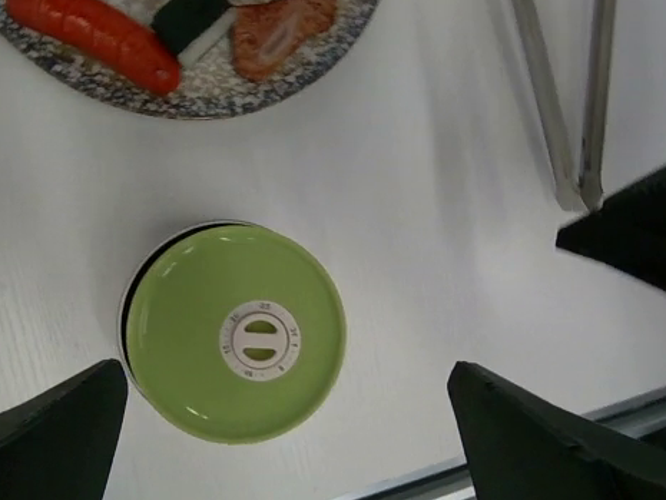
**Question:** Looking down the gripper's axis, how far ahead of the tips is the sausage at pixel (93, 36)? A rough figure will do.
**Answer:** 8in

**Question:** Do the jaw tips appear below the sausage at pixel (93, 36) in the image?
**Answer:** yes

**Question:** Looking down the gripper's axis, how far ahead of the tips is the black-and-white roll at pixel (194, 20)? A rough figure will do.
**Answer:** 9in

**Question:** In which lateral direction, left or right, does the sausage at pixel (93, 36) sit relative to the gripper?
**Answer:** left

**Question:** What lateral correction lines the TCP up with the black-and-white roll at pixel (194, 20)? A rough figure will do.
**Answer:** left by 2in

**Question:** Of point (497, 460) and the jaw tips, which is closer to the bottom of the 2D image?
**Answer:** point (497, 460)

